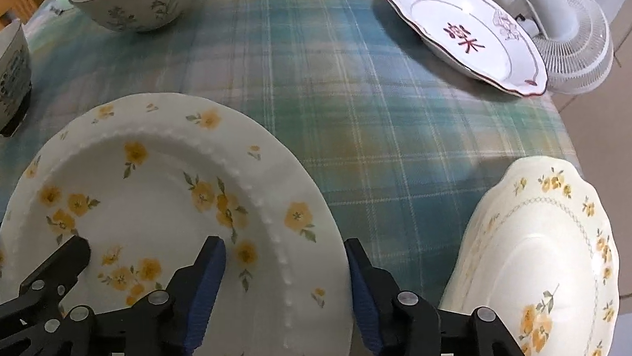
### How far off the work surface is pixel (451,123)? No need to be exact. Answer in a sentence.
It's 0in up.

